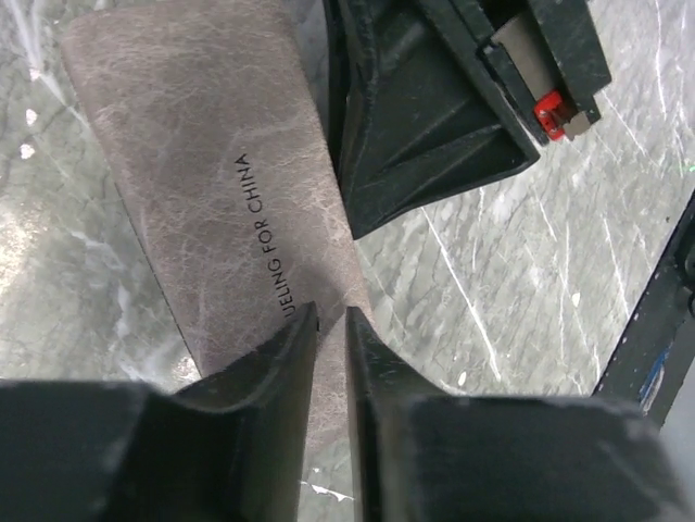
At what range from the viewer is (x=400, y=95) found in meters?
0.117

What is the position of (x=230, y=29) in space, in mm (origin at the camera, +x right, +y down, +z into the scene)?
(-34, -68, 123)

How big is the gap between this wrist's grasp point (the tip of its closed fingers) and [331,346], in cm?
1.5

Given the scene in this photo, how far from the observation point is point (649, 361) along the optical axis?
1.139 ft

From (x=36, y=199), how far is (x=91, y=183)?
1.7cm

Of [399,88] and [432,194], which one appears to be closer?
[399,88]

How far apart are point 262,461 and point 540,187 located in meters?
0.239

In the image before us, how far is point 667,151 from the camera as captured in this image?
12.27 inches

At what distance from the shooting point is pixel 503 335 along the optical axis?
0.257m

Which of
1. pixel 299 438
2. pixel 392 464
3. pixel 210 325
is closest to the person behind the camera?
pixel 392 464

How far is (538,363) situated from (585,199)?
0.111 m

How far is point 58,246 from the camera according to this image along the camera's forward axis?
0.141m

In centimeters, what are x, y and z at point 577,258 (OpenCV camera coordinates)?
(15.3, -0.4, 28.0)

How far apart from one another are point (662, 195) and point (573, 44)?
28.9 centimetres

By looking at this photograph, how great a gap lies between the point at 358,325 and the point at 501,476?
9.0 cm

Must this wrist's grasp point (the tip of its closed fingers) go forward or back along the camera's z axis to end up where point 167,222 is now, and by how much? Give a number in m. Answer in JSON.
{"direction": "back", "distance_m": 0.025}

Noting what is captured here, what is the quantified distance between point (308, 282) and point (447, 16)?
0.295 feet

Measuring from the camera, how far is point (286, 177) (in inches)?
5.46

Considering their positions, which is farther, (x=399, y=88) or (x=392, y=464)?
(x=399, y=88)

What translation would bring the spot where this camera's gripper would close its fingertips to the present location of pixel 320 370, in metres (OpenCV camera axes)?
(-0.003, 0.022, 0.008)

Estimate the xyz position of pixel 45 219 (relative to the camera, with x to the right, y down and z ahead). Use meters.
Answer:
(-0.099, -0.015, 0.138)

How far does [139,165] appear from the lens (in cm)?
11.9

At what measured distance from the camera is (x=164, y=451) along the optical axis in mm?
38

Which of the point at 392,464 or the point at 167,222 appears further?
the point at 167,222

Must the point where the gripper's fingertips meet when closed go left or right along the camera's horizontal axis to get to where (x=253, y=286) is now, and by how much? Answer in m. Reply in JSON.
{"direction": "left", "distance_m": 0.025}

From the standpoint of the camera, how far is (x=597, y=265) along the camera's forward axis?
0.961 feet

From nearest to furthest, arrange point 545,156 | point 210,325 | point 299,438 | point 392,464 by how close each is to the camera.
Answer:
1. point 392,464
2. point 299,438
3. point 210,325
4. point 545,156
